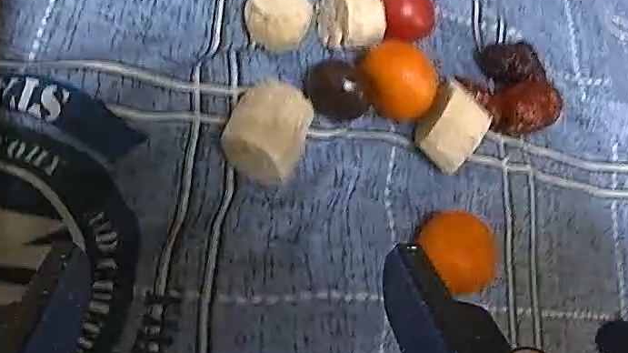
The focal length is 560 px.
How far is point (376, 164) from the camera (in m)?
0.22
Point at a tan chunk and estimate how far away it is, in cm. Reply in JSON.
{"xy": [263, 137], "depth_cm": 18.8}
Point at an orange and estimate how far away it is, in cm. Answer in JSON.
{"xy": [454, 240], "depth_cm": 19.5}
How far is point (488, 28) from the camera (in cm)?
28.8
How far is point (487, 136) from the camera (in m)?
0.25
